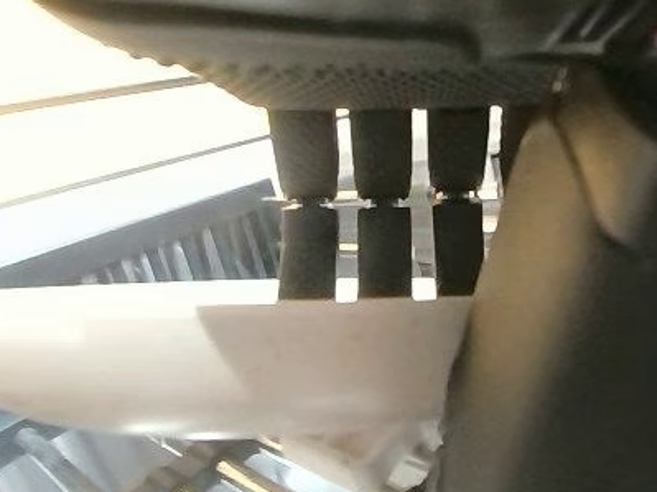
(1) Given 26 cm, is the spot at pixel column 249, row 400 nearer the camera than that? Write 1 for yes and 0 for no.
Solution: 1
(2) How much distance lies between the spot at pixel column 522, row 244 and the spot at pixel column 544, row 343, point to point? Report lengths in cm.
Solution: 1.3 cm
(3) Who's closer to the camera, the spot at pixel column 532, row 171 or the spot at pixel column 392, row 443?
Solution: the spot at pixel column 532, row 171
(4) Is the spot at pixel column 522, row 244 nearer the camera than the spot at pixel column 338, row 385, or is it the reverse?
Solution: the spot at pixel column 522, row 244
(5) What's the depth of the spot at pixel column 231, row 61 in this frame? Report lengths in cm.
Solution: 7.0 cm
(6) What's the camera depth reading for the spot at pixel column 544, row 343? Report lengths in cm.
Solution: 5.6 cm
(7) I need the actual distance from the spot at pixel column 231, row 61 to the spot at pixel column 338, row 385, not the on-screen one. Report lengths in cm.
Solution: 5.7 cm
